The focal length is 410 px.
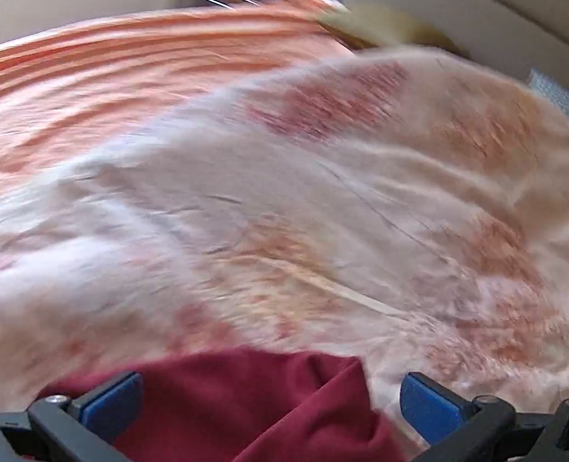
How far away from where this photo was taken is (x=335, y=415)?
0.209 m

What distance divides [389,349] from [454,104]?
390 millimetres

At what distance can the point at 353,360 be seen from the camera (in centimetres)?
23.4

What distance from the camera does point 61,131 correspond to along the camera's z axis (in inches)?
22.15

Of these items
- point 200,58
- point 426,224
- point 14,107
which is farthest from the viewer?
point 200,58

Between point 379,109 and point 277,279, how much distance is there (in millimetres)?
287

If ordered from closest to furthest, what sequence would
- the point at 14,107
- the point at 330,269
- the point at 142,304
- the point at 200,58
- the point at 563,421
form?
the point at 563,421, the point at 142,304, the point at 330,269, the point at 14,107, the point at 200,58

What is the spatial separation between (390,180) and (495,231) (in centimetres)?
13.2

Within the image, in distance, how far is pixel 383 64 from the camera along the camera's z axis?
530mm

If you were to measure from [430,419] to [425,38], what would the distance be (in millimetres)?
1261

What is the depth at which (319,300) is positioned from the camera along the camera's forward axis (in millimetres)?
308

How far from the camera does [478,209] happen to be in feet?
1.382

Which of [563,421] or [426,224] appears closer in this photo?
[563,421]

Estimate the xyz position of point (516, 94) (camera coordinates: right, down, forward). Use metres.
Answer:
(0.384, -0.237, 0.570)

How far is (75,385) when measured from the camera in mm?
183

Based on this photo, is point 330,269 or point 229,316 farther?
point 330,269

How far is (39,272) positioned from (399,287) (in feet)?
0.913

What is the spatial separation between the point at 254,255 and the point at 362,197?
134 mm

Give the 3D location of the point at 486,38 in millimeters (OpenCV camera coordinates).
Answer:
(705, -693, 1186)

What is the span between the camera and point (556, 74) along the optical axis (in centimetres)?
105.6

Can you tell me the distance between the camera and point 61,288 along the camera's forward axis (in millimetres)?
230

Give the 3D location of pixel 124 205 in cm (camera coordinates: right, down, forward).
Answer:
(-13.3, -2.4, 32.3)
